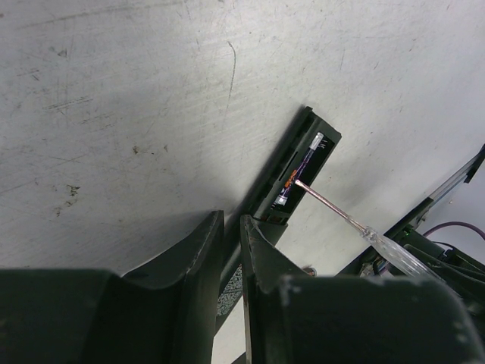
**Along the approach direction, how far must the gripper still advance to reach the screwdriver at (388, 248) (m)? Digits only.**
0.008

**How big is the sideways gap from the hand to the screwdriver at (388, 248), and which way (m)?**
right: 0.098

